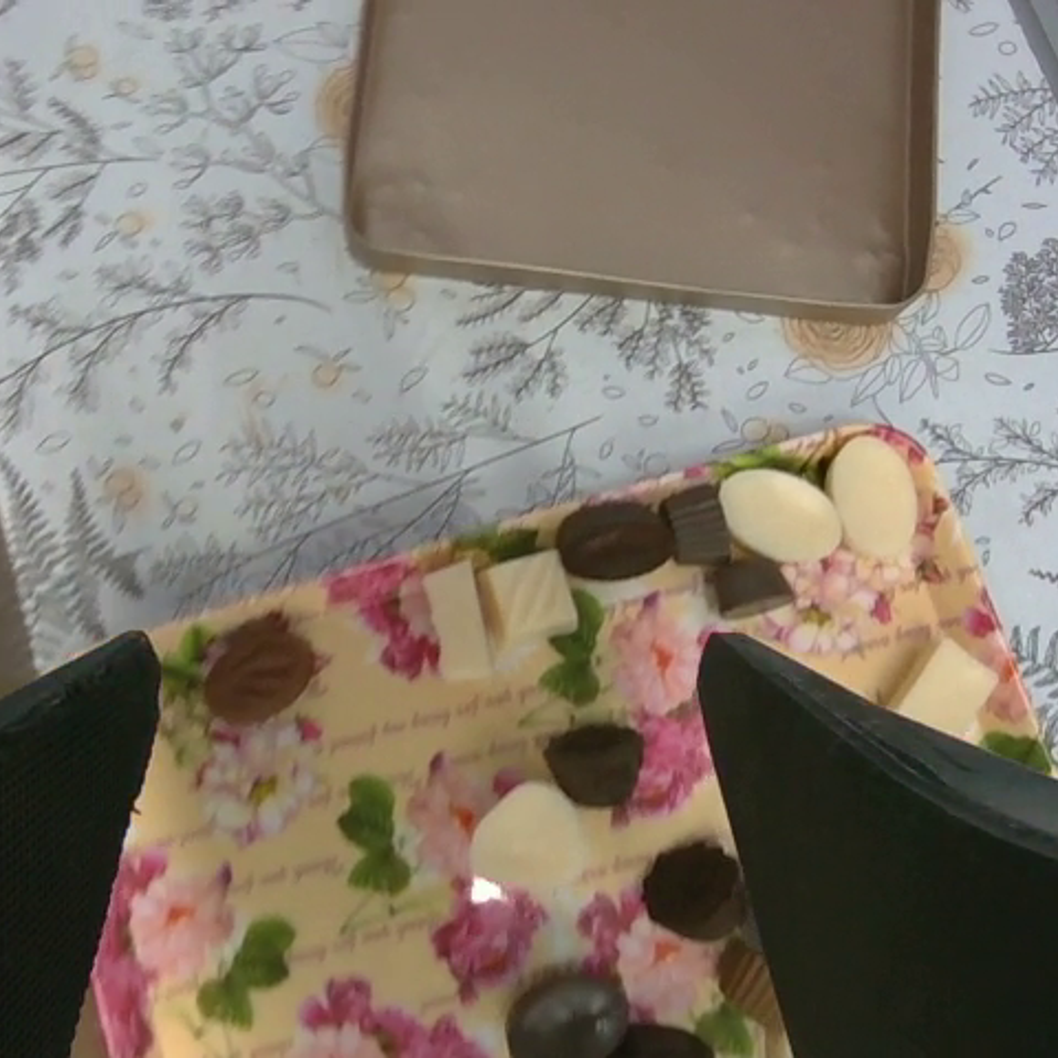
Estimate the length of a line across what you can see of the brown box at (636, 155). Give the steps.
Physical size ~ 20.7 cm
Endpoints: (352, 150), (936, 162)
Size in pixels = sqrt((936 - 352)**2 + (162 - 150)**2) = 584 px
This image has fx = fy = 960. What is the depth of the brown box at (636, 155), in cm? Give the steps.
Distance from the camera = focal length * physical size / size in pixels = 960 * 20.7 / 584 = 34.0 cm
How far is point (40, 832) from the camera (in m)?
0.105
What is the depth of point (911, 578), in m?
0.309
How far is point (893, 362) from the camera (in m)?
0.331
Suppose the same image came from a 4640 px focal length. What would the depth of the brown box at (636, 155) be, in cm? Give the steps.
Distance from the camera = focal length * physical size / size in pixels = 4640 * 20.7 / 584 = 164.5 cm
